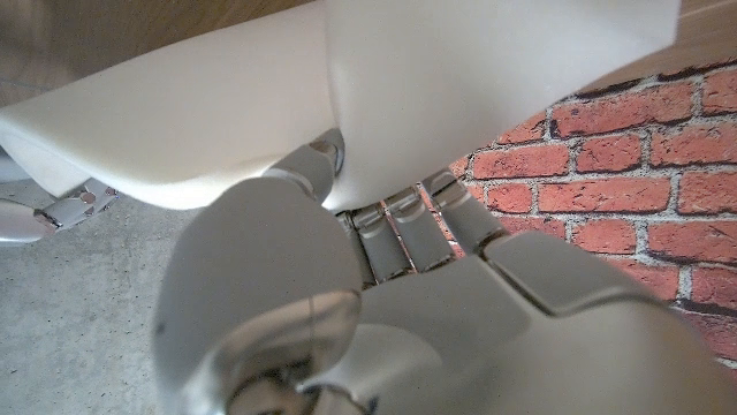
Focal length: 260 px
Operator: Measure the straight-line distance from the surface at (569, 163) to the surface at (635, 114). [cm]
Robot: Approximately 11.0 cm.
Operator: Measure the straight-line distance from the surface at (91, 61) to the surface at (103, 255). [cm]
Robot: Approximately 50.4 cm.
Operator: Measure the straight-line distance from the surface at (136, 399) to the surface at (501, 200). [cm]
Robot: Approximately 107.7 cm.
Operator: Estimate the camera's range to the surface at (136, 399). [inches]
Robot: Approximately 28.2 in.
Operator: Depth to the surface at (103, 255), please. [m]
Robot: Approximately 0.666 m.
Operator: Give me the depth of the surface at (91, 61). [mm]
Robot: Approximately 375 mm.
